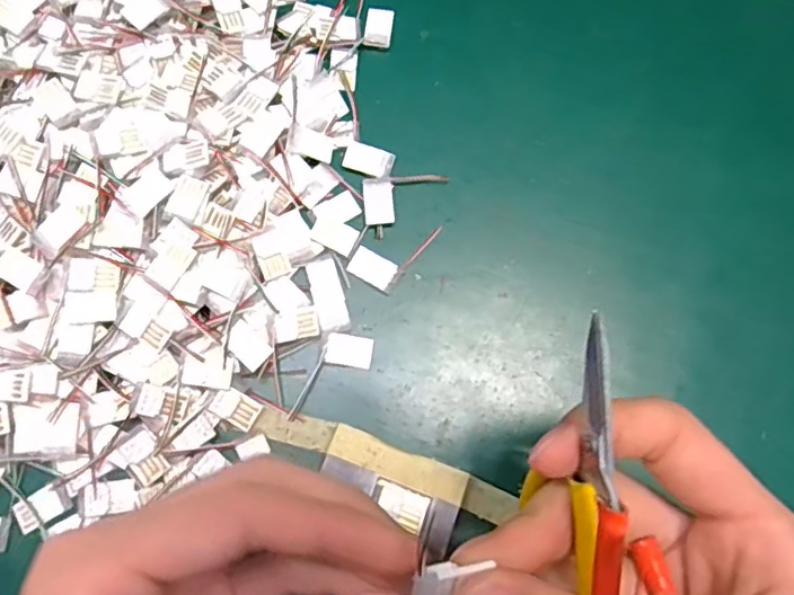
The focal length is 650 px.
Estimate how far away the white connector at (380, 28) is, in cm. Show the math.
Opposite edges: (381, 8), (375, 48)
Real size ≈ 1.8 cm
Size in pixels = √((381 − 375)² + (48 − 8)²) = 40 px
Depth = focal length × real size ÷ size in pixels = 650 × 1.8 ÷ 40 = 29.2 cm
